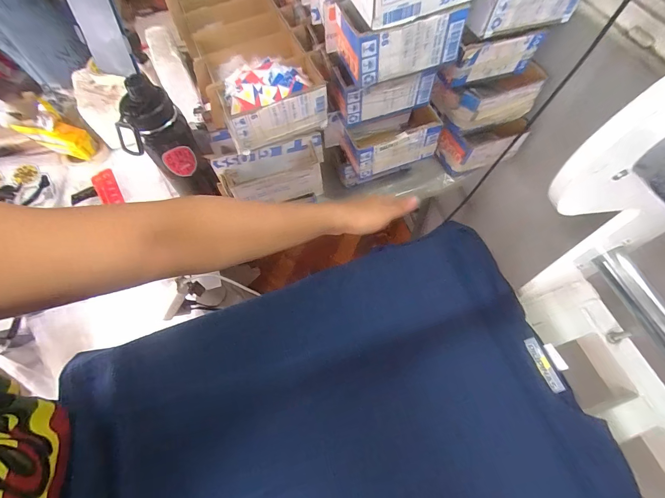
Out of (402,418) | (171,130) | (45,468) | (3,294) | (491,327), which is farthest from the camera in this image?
(171,130)

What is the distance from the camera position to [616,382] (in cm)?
49.1

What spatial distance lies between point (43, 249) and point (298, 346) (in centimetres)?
26.5

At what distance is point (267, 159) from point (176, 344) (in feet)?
1.047

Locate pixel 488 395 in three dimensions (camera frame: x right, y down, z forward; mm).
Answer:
(177, 167, 374)

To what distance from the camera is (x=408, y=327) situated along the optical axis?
0.411 metres

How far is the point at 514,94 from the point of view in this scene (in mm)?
572

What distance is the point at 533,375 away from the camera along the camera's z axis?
1.290ft

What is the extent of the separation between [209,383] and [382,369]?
20.7 centimetres

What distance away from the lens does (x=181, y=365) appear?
0.406 m

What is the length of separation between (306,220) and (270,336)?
152 mm

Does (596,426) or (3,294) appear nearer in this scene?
(3,294)

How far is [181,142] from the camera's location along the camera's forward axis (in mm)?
514

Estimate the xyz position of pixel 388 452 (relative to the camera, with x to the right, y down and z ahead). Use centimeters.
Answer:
(5.9, 21.8, 35.3)

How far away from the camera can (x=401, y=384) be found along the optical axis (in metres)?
0.383

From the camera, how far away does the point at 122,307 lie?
1010mm

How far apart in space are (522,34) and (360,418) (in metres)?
0.598

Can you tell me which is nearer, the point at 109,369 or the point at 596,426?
the point at 596,426

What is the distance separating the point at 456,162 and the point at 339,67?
0.300 metres

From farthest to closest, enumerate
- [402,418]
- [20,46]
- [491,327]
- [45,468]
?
[20,46], [491,327], [402,418], [45,468]

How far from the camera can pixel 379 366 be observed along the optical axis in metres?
0.394

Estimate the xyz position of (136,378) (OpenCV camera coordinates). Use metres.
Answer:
(-0.243, 0.161, 0.410)
